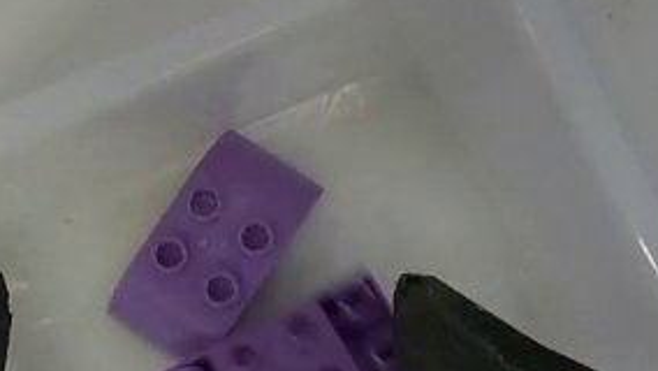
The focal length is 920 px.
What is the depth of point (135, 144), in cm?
23.5
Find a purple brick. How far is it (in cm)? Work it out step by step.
Pixel: (211, 251)
Endpoints: (153, 340), (275, 156)
Size in the image = sqrt((275 - 153)^2 + (340 - 156)^2) = 221 px
Actual size ≈ 5.9 cm
Depth = focal length * actual size / size in the image = 920 * 5.9 / 221 = 24.6 cm
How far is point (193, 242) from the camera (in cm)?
23.9
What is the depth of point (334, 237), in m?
0.259
